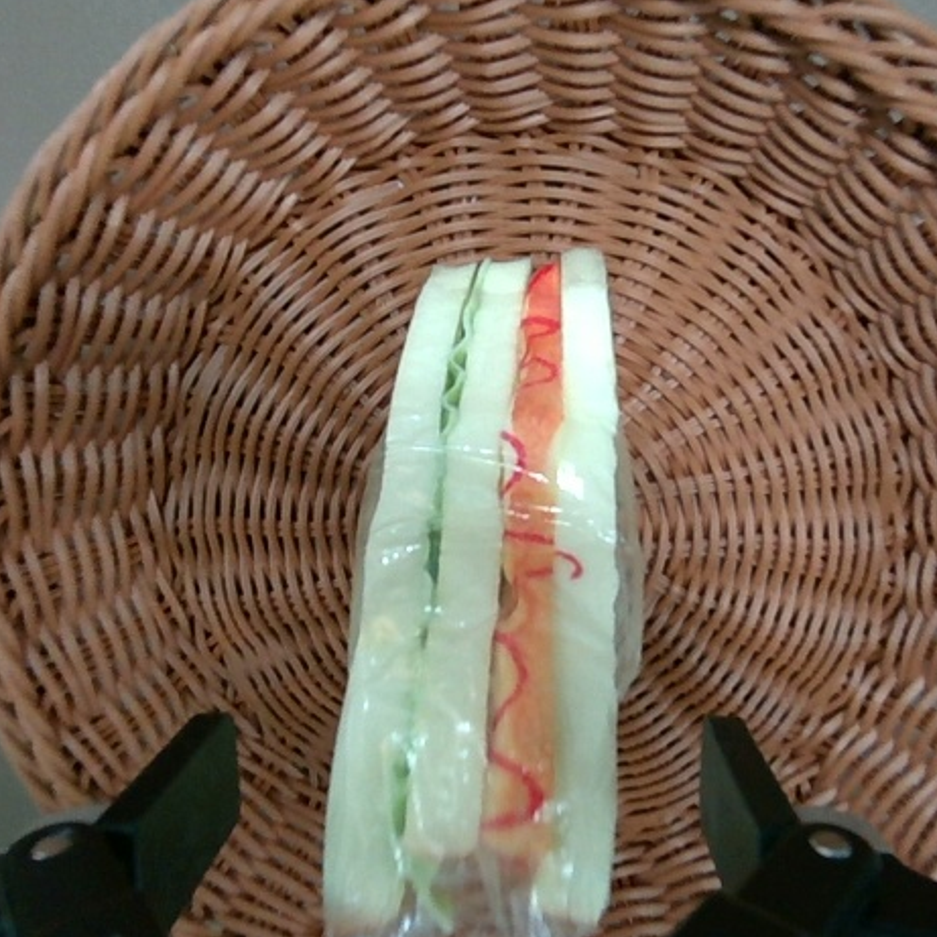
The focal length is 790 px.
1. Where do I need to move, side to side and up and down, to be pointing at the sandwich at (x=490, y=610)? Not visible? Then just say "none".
Right 4 mm, up 30 mm.
